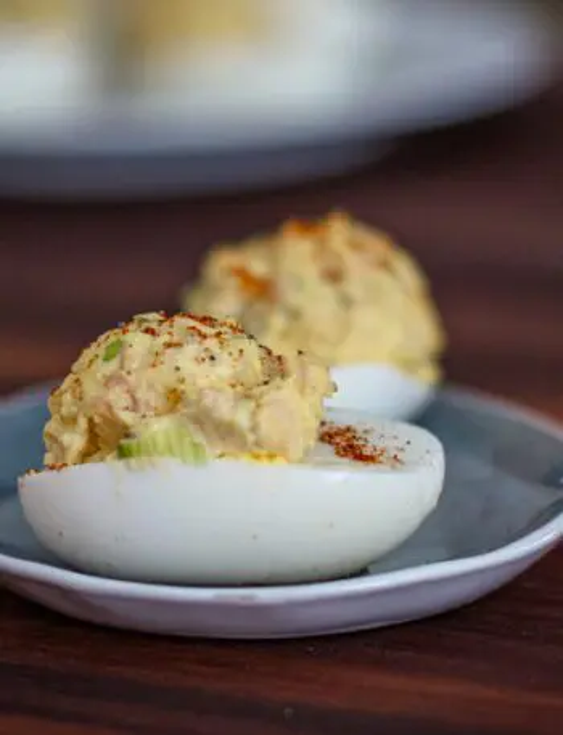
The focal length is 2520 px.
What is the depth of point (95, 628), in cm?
33.3
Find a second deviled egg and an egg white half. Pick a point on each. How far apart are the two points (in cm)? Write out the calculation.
Second deviled egg: at (333, 306), depth ≈ 41.5 cm
Egg white half: at (238, 513), depth ≈ 32.4 cm
Difference in the image plane ≈ 3.2 cm
Depth difference = 41.5 - 32.4 = 9.1 cm
Straight-line distance = √(difference in the image plane² + depth difference²) = √(3.2² + 9.1²) = 9.6 cm
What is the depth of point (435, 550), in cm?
35.2
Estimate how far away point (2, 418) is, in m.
0.40
